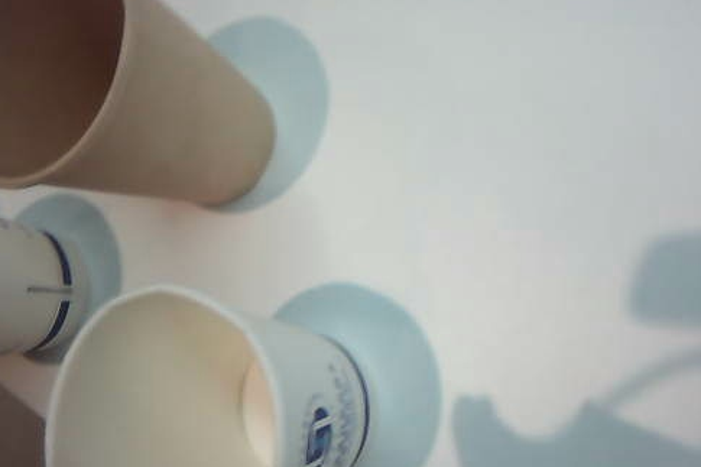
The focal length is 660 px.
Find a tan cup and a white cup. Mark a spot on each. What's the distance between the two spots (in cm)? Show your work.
Tan cup: at (78, 84), depth ≈ 22.5 cm
White cup: at (204, 417), depth ≈ 22.6 cm
Difference in the image plane ≈ 12.2 cm
Depth difference = 22.6 − 22.5 = 0.1 cm
Straight-line distance = √(difference in the image plane² + depth difference²) = √(12.2² + 0.1²) = 12.2 cm
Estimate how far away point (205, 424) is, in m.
0.226
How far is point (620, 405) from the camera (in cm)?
19.3
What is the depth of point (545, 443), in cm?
20.2
